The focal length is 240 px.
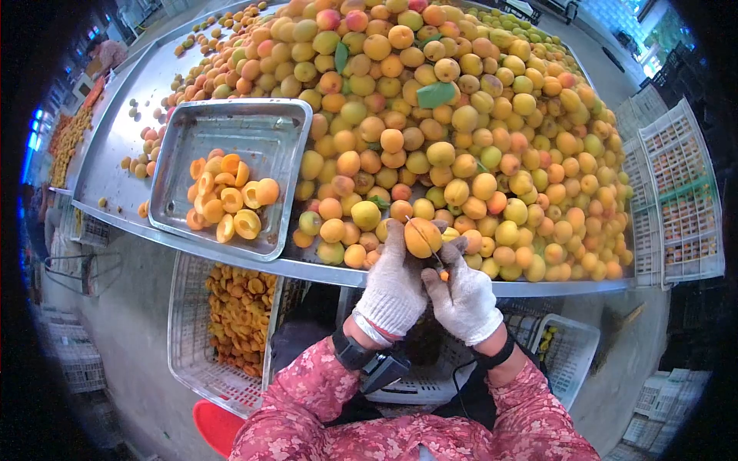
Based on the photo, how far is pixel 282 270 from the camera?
326mm

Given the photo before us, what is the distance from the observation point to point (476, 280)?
0.837ft

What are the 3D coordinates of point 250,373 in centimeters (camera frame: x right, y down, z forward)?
(-46.9, 53.5, 61.4)

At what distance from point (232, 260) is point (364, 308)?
234 millimetres

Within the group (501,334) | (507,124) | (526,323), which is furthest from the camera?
(526,323)

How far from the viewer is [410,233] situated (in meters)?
0.255

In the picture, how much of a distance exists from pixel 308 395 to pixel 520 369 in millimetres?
290

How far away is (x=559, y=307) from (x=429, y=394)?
2.365 feet

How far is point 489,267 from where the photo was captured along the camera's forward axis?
0.368m

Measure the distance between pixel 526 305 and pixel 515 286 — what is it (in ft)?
2.005

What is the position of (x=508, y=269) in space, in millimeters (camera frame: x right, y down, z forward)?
(217, 79, 361)

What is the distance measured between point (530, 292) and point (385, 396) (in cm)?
39.2

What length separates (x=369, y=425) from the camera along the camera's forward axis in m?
0.235

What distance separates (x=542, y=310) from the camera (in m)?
0.781

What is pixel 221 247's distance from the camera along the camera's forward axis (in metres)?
0.314

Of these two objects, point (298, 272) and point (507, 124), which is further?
point (507, 124)

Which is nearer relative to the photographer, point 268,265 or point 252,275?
point 268,265

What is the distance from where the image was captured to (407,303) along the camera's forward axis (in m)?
0.251

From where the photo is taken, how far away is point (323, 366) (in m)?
0.239

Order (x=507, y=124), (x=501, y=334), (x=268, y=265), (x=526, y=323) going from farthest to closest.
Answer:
(x=526, y=323)
(x=507, y=124)
(x=268, y=265)
(x=501, y=334)

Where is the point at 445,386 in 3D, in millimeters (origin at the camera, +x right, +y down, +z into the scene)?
(173, 453, 523)

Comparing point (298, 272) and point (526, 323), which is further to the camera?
point (526, 323)

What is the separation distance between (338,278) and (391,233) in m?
0.116
